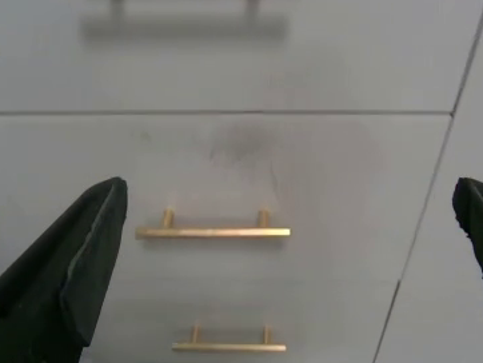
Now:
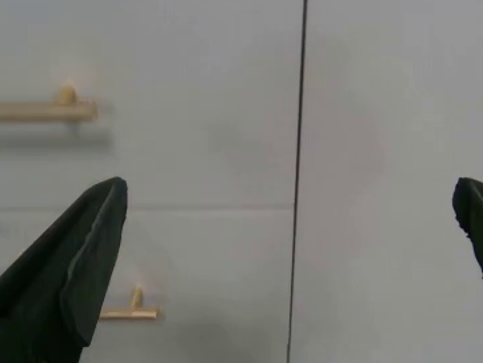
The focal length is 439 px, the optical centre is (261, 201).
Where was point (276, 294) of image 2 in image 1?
[406, 216]
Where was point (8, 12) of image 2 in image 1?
out of view
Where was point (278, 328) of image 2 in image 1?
[394, 260]
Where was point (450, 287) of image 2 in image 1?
out of view
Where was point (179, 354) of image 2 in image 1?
[284, 291]
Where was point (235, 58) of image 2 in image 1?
out of view
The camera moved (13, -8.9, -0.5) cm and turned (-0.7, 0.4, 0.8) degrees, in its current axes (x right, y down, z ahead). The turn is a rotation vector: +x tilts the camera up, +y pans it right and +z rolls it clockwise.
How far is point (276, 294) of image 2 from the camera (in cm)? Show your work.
In image 1: (406, 216)
Lens distortion: small
Without the rotation = (406, 216) rotated by (0.7, -0.4, -0.8) degrees = (403, 209)
Parallax in x = 403 - 276 = 127 px
Pixels from centre = 403 - 261 = 142 px
Depth = (focal length * move right - pixels from centre * move ahead) / parallax = (439 * 13 - 142 * (-0.5)) / 127 = (5707 - (-71)) / 127 = 5778 / 127 = 45.5 cm
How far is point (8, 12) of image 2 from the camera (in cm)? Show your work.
In image 1: out of view, so can't triangulate
Depth ~ 24.5 cm
